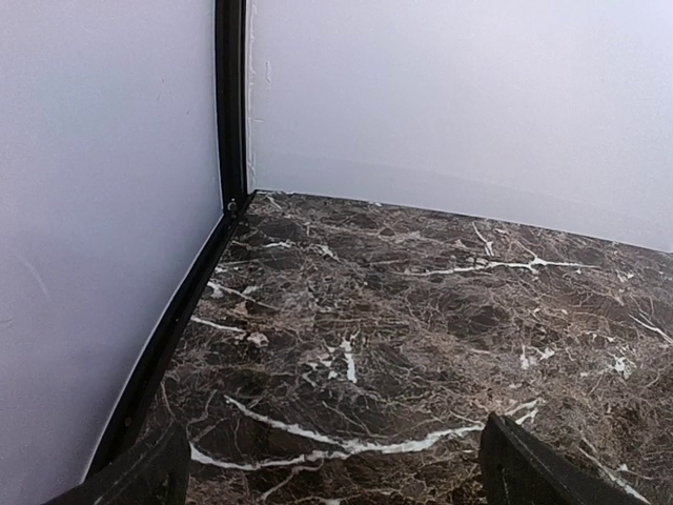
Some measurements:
How far into the scene is the spot at pixel (497, 217), counting from the camera? Use cm. Number only. Answer: 48.6
Could you estimate how far the spot at pixel (273, 478) is from the camera? Use cm. Number only. Answer: 18.2
What's farther from the viewpoint: the spot at pixel (260, 340) or the spot at pixel (435, 77)? Answer: spot at pixel (435, 77)
For this image, determine the depth of the spot at pixel (217, 150). Use cm. Number only. Answer: 43.4
how far the spot at pixel (344, 432) from the spot at pixel (217, 150)
Use cm. Number only. Answer: 36.4
is the camera less than 70cm away from the spot at pixel (530, 281)
Write 1 for yes and 0 for no. Answer: 1
From where this photo was taken, how far away is the spot at pixel (344, 432)? Use cm. Number only. Answer: 21.1
